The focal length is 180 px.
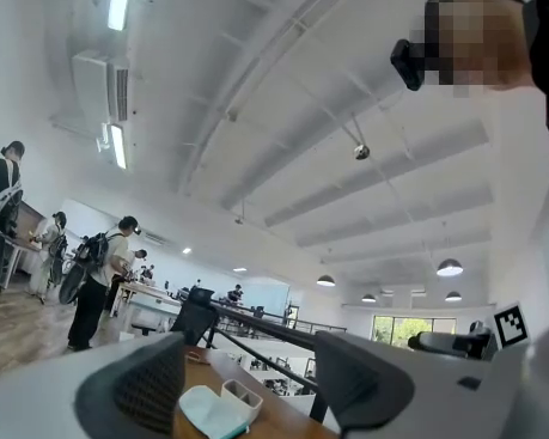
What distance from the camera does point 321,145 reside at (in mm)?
2661

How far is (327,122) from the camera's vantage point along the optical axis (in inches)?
99.59

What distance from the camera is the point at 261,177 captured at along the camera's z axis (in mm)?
3663

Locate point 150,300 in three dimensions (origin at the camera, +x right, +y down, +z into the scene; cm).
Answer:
(-173.8, 111.5, 199.8)

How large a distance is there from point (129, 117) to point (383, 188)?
476.6cm

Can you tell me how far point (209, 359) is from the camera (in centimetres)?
78.3

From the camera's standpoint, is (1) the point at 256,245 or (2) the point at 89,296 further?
(1) the point at 256,245

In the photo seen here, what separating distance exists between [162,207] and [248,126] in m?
2.89

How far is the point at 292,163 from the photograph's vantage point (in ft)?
9.96

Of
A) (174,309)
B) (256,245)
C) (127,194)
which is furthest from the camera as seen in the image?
(256,245)

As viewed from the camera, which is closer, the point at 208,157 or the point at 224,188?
the point at 208,157

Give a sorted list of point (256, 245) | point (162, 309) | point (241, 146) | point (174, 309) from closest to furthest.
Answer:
point (162, 309) < point (174, 309) < point (241, 146) < point (256, 245)

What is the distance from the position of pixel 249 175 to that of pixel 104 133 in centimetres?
269.8

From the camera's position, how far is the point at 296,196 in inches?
168.36

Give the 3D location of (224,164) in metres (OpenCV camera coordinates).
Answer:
(-0.986, -1.125, 3.502)

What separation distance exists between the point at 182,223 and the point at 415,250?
6167mm

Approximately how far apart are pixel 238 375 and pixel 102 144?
3569 mm

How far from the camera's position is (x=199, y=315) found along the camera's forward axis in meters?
1.36

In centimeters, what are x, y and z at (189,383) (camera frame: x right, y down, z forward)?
(-30.8, 61.5, 46.4)

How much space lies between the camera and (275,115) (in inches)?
99.05

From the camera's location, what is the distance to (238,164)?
3.48 m

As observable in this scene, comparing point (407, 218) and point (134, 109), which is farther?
point (407, 218)

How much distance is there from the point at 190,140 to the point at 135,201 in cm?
214.2
